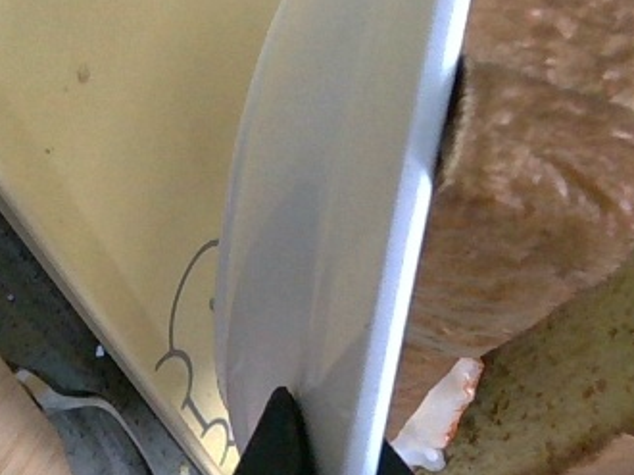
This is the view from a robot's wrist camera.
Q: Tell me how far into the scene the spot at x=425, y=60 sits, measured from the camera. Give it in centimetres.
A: Somewhere near 7.1 centimeters.
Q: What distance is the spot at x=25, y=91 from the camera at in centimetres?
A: Maybe 14.4 centimeters.
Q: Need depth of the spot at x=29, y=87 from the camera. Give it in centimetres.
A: Roughly 14.5 centimeters.
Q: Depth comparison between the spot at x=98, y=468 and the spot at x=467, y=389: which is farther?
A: The spot at x=98, y=468.
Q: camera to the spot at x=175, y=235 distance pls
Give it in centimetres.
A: Close to 20.5 centimeters.
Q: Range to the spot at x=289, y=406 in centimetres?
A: It's roughly 9.4 centimeters from the lens.
